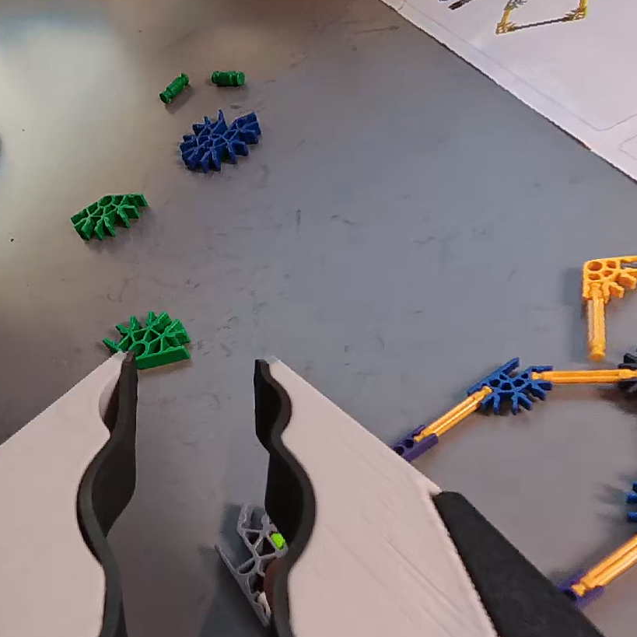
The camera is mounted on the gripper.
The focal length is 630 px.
<question>need distance the green fan-shaped connector near (152, 341) to the grey table near (344, 250)
(Unit: millimeters) Format: JSON</question>
<answer>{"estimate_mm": 78}</answer>
<question>need distance the spot at pixel (634, 244) to the blue connector near (220, 141)
(Unit: millimeters) Format: JSON</question>
<answer>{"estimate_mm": 174}</answer>
<question>need distance the spot at pixel (196, 168) to the spot at pixel (142, 75)
(Unit: millimeters) Format: JSON</question>
<answer>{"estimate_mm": 109}</answer>
<question>need distance the spot at pixel (331, 11) to the spot at pixel (117, 378)
(Unit: millimeters) Format: JSON</question>
<answer>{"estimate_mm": 292}</answer>
<question>need distance the spot at pixel (131, 220) to the spot at pixel (208, 241)
(Unit: millimeters) Format: JSON</question>
<answer>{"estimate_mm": 48}</answer>
